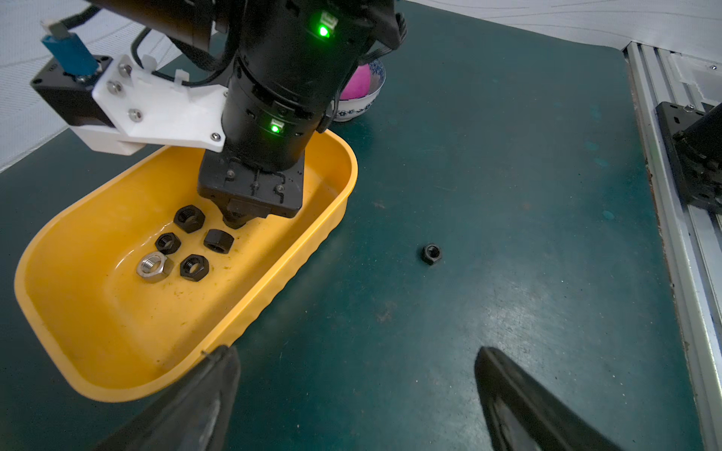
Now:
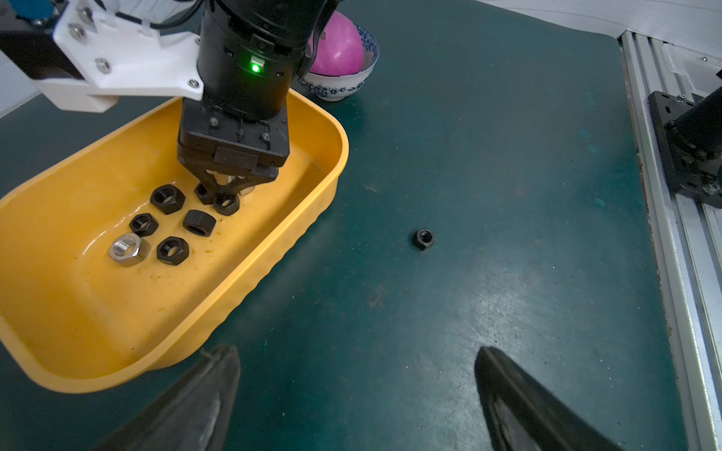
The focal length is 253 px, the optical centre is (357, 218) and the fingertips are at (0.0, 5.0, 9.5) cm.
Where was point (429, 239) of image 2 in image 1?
[436, 254]
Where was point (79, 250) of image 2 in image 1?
[110, 267]
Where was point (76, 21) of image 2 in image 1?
[115, 78]
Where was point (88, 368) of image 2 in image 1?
[119, 378]
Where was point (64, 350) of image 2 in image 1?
[99, 362]
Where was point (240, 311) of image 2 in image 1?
[256, 325]
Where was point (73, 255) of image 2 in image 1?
[104, 273]
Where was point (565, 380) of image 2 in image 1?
[576, 396]
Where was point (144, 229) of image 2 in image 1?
[168, 247]
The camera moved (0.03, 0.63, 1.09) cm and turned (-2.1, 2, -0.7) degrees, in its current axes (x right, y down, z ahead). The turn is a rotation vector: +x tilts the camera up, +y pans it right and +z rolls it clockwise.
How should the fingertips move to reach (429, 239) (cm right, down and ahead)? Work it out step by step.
In image 1: (436, 254)
Lens distortion: small
Corrected for the turn = (436, 254) rotated by (2.1, -2, 0.7) degrees = (426, 245)
Shift in y = 245 − 239 = 6 px, too small to triangulate
Depth by eye ≈ 24.8 cm
Right of the camera ≈ 7.1 cm
Down from the camera ≈ 1.9 cm
Offset = (right, down, depth) − fingertips = (7.1, 1.9, 24.8) − (0.0, 5.0, 9.5) = (7.1, -3.1, 15.3) cm
Between the fingers? no
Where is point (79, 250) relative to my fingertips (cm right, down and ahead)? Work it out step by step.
In image 1: (110, 267)
Lens distortion: small
Corrected for the turn = (110, 267) rotated by (2.1, -2, 0.7) degrees = (93, 256)
Shift in x = 93 − 79 = 14 px
Pixels from centre = 93 − 357 = -264 px
Depth = (focal length × move right − pixels from centre × move ahead) ÷ shift = (253 × 0.03 − (-264) × 1.09) ÷ 14 = (7.59 − (-287.76)) ÷ 14 = 295.35 ÷ 14 = 21.1 cm
Right of the camera ≈ -23.3 cm
Down from the camera ≈ 2.5 cm
Offset = (right, down, depth) − fingertips = (-23.3, 2.5, 21.1) − (0.0, 5.0, 9.5) = (-23.3, -2.5, 11.6) cm
Between the fingers? no
